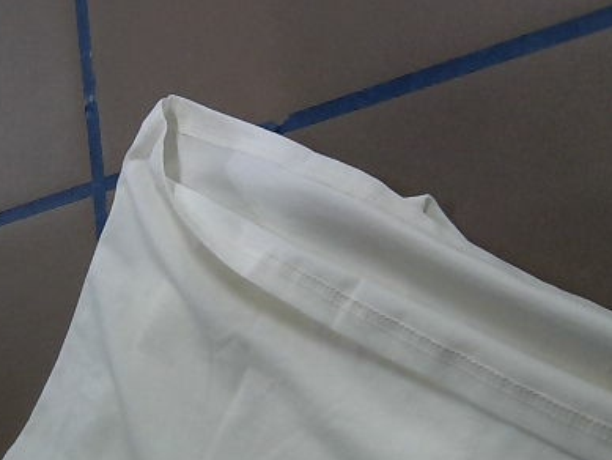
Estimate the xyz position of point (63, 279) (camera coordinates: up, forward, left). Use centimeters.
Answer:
(-3.1, 45.4, 15.5)

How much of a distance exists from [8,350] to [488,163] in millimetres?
321

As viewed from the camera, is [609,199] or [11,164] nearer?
[609,199]

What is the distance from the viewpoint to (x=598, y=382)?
32.0 cm

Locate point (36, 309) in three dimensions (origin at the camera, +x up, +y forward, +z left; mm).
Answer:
(-51, 460, 174)

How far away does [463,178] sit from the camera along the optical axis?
36.4 centimetres

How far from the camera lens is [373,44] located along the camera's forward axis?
1.302 feet

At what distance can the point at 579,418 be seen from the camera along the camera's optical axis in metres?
0.321

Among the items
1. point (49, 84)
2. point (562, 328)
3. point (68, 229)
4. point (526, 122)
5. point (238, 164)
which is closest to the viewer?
point (562, 328)

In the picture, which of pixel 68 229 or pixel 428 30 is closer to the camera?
pixel 428 30

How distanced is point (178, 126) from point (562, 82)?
8.28 inches

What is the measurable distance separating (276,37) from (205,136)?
0.227 feet

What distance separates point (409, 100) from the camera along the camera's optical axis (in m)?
0.382

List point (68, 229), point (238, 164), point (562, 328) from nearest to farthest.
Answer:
1. point (562, 328)
2. point (238, 164)
3. point (68, 229)

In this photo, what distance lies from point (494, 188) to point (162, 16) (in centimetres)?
23.8

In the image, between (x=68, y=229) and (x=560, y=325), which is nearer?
(x=560, y=325)

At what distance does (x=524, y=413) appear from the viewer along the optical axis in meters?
0.330

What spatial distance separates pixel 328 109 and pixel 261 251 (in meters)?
0.084

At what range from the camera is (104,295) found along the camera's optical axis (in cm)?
43.4

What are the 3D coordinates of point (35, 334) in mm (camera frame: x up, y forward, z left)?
(-67, 456, 175)

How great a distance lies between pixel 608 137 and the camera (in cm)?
34.0

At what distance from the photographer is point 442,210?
14.35 inches

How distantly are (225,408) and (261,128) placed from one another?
157mm
